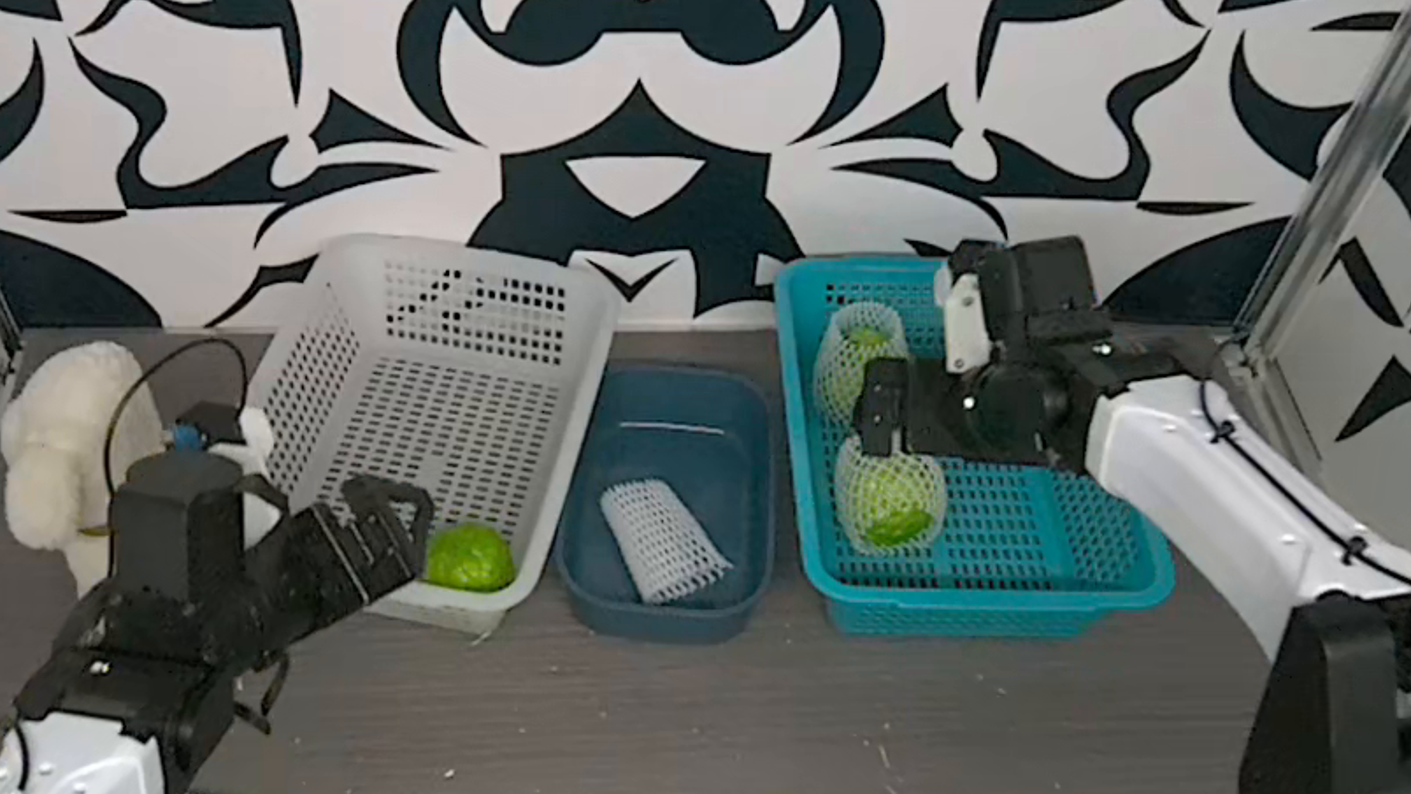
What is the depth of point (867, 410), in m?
0.890
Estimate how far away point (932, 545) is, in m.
1.071
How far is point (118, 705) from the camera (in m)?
0.595
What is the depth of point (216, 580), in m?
0.663
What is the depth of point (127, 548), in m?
0.635
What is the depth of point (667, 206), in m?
1.168
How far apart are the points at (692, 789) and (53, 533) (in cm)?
47.4
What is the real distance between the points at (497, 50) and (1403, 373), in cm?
77.5
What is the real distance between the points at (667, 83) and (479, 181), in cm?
18.1
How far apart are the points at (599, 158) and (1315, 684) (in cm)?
75.0
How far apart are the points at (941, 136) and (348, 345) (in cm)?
54.0
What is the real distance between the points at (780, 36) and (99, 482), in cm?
61.4
